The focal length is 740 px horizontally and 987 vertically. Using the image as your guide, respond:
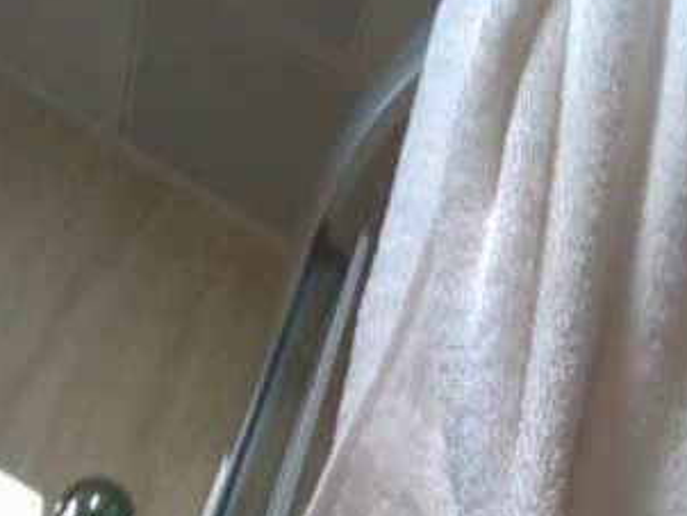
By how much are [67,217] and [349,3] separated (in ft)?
1.562

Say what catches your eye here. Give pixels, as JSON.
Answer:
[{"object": "white used towel", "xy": [590, 258]}]

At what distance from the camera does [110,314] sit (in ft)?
3.623

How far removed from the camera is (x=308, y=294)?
0.689 meters

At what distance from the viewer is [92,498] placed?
36.69 inches

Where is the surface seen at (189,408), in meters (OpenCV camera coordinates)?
(-0.208, 0.157, 1.066)

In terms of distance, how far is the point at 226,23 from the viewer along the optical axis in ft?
3.618

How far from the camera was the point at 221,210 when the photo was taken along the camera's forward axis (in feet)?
4.143

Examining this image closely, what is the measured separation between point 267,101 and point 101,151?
28.5 cm

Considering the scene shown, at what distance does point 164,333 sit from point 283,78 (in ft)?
1.057

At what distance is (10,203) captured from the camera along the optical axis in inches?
45.04

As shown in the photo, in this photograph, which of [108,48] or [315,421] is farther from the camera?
[108,48]

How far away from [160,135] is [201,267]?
168 mm

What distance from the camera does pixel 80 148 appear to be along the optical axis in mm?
1237

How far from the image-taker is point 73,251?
1.141 metres

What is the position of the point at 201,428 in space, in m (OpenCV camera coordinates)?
(-0.191, 0.177, 1.054)

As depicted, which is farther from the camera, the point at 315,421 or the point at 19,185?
the point at 19,185
